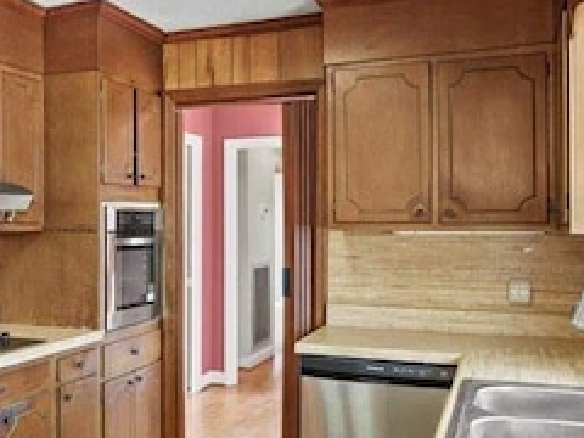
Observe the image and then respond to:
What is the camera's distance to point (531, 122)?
10.9 feet

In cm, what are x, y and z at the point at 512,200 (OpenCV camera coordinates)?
(88, -8, 334)

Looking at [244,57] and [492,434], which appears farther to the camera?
[244,57]

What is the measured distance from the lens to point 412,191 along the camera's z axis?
342 cm

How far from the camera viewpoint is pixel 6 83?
10.4ft

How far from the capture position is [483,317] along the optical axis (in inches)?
141

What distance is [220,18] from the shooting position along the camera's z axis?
3.72 meters

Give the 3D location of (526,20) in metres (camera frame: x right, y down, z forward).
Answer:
(0.93, -0.82, 3.31)

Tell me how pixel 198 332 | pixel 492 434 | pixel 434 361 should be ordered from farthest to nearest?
pixel 198 332 > pixel 434 361 > pixel 492 434

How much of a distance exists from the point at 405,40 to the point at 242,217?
3.33 metres

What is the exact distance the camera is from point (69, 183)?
3.44 meters

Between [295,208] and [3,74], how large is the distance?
1.64 metres

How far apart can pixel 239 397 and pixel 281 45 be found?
10.1ft

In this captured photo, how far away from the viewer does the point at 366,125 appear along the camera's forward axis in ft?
11.4

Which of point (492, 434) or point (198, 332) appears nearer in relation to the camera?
point (492, 434)

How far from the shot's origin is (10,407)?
2811 mm

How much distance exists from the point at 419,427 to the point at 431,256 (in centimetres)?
88

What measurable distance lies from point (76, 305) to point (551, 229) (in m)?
2.10

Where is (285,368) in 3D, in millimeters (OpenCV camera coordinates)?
(-59, 800, 4062)

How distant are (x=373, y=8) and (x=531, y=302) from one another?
1476 millimetres

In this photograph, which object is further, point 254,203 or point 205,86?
point 254,203

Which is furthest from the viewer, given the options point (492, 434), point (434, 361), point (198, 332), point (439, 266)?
point (198, 332)

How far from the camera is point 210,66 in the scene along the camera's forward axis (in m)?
3.93
